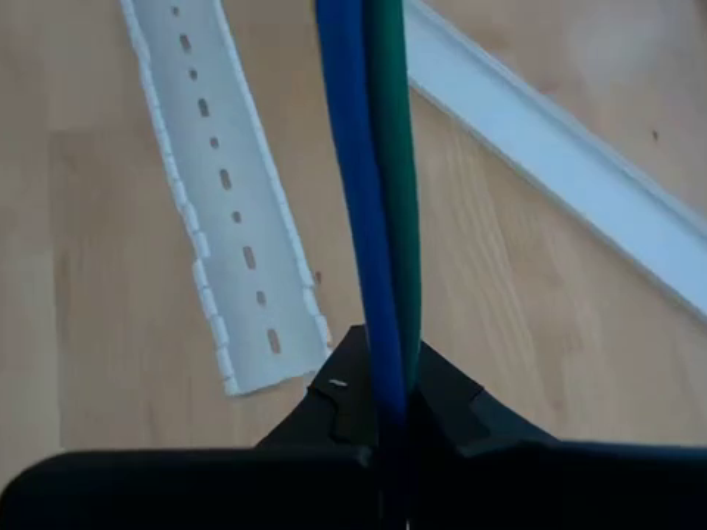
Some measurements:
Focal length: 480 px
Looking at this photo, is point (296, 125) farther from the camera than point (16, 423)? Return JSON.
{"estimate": true}
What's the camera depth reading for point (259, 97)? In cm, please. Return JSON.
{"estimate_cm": 30.1}
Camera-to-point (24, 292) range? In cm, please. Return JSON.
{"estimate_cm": 25.1}
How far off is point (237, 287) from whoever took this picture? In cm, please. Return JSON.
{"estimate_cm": 26.5}
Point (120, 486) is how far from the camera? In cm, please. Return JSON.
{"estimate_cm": 3.4}
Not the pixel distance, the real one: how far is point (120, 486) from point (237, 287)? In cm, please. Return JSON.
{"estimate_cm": 23.6}
